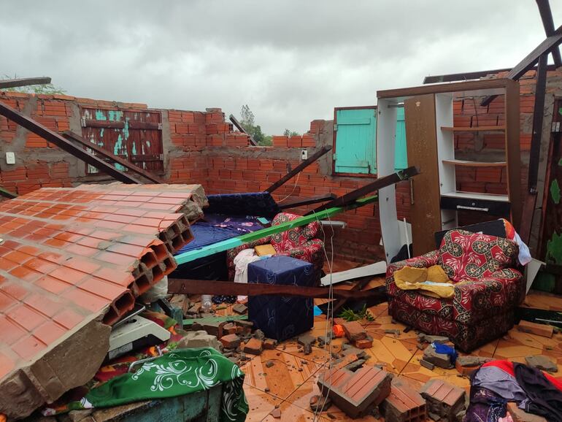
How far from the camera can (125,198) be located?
2.64 metres

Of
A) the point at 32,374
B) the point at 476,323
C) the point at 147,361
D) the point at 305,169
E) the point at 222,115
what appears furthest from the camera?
the point at 222,115

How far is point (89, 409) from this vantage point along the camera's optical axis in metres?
1.40

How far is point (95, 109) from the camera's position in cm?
591

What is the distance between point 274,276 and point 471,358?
68.6 inches

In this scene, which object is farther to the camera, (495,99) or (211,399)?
(495,99)

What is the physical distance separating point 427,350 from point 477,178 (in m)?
2.57

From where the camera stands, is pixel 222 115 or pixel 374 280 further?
pixel 222 115

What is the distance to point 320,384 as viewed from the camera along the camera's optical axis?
2.77 metres

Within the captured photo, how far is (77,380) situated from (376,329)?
310 centimetres

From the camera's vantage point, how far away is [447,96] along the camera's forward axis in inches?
177

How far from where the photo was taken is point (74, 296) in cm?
155

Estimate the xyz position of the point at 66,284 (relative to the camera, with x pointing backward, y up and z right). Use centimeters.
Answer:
(-166, -31, -92)

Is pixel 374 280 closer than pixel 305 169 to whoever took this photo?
Yes

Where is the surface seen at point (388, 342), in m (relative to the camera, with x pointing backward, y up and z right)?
(-3.64, -1.23, 1.01)

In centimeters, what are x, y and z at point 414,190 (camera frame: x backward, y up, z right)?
(-468, 24, 162)

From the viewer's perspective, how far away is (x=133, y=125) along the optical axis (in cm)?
639

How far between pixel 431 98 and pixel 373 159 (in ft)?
4.47

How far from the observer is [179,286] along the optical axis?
288 cm

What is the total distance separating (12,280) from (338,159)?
4.68 meters

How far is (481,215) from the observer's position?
16.0 feet

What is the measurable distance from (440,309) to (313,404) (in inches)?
60.8

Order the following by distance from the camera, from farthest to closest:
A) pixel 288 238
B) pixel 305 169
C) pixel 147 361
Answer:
pixel 305 169 > pixel 288 238 > pixel 147 361
